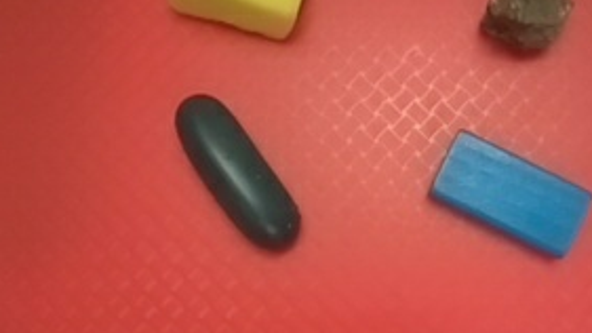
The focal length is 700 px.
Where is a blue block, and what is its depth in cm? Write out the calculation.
Pixel: (510, 194)
Opposite edges: (443, 161), (581, 230)
Apparent size = √((581 − 443)² + (230 − 161)²) = 154 px
Real size ≈ 6.0 cm
Distance = focal length × real size ÷ apparent size = 700 × 6.0 ÷ 154 = 27.3 cm
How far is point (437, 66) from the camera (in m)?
0.286
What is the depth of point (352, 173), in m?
0.282
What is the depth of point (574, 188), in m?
0.272
